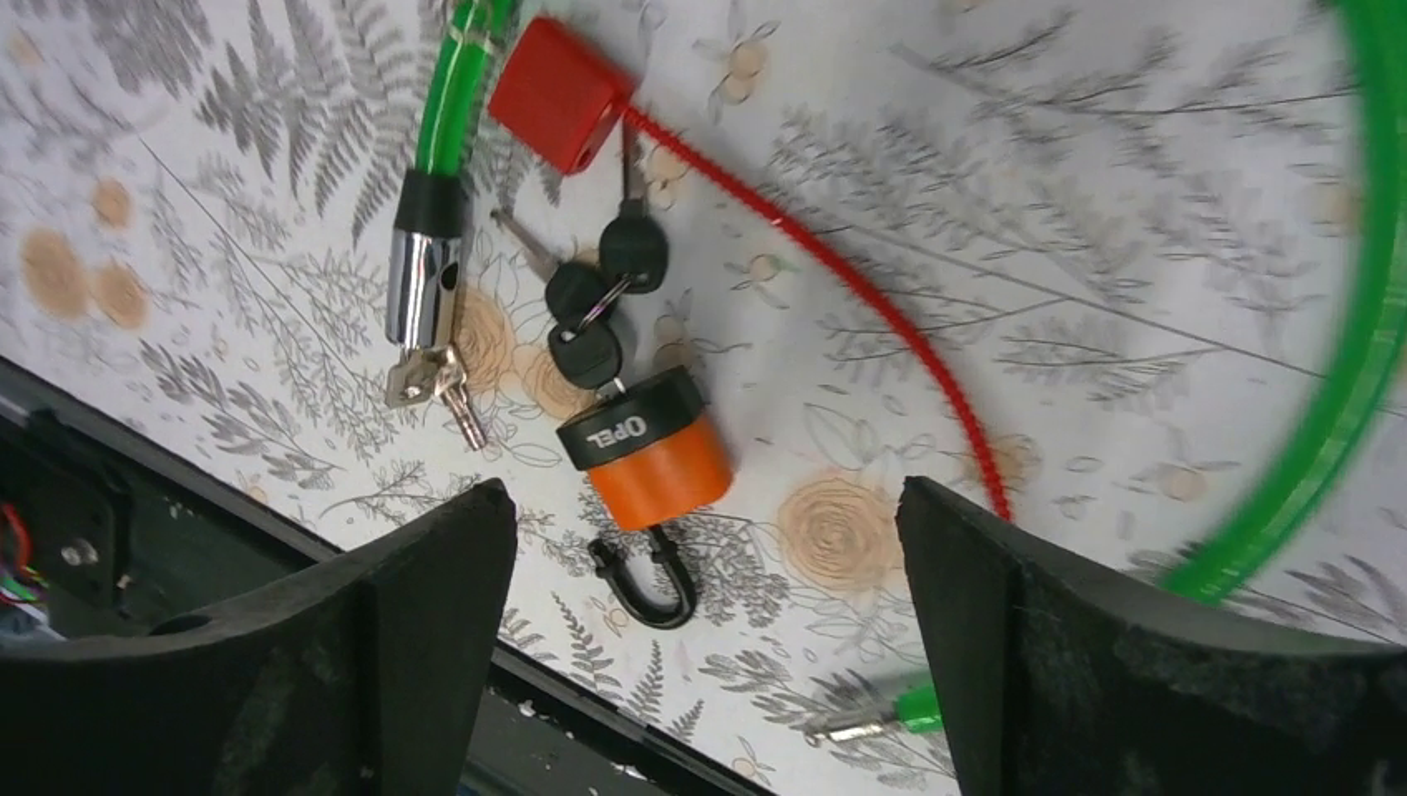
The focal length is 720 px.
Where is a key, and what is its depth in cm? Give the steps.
Location: (632, 247)
Edges: (633, 131), (633, 292)
Span in the image = 292 - 131 = 161 px
Actual span ≈ 4.8 cm
Distance = focal length · actual span / span in the image = 720 · 4.8 / 161 = 21.5 cm
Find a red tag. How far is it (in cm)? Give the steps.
Location: (564, 92)
Edges: (509, 58), (607, 132)
Span in the image = √((607 - 509)² + (132 - 58)²) = 123 px
Actual span ≈ 3.3 cm
Distance = focal length · actual span / span in the image = 720 · 3.3 / 123 = 19.3 cm
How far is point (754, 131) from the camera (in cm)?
20.7
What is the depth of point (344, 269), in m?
0.265
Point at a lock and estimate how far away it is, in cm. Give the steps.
Location: (642, 440)
Edges: (592, 483), (713, 423)
Span in the image = √((713 - 592)² + (483 - 423)²) = 135 px
Actual span ≈ 4.3 cm
Distance = focal length · actual span / span in the image = 720 · 4.3 / 135 = 22.9 cm
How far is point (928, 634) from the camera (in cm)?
12.6
